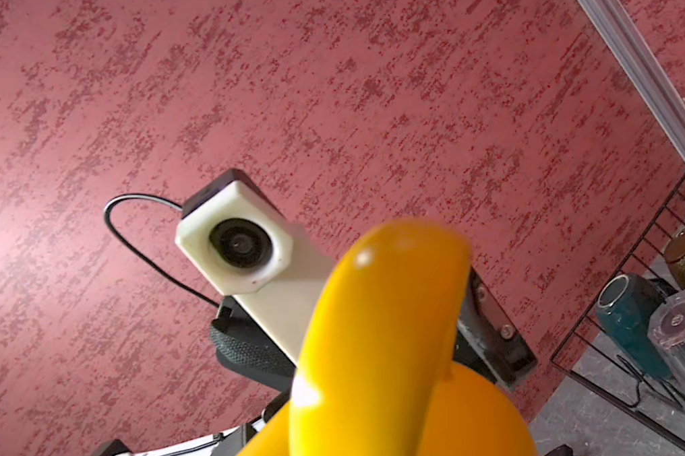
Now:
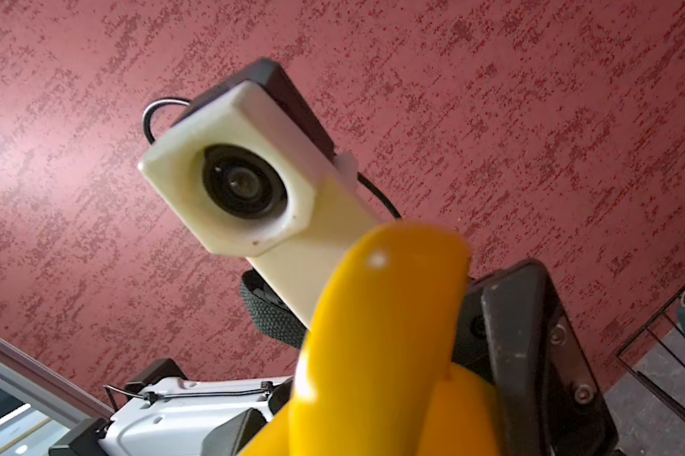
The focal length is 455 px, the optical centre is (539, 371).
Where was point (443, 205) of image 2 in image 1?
hidden
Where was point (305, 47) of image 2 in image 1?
[221, 115]
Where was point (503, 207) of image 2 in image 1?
hidden
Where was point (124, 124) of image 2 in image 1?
[39, 205]
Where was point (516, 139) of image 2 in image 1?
[434, 179]
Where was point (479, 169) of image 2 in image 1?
[404, 209]
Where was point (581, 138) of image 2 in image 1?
[494, 172]
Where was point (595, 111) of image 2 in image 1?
[504, 147]
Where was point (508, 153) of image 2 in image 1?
[429, 193]
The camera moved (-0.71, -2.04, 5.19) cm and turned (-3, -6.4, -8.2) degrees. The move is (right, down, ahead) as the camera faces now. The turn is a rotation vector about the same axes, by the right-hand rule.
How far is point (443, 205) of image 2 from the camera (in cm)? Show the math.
Match in image 1: hidden, so can't triangulate
Depth by eye ≈ 64.0 cm
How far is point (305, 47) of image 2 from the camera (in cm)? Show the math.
Match in image 1: (221, 115)
Lens distortion: small, but non-square pixels can throw off triangulation
Depth by eye ≈ 54.7 cm
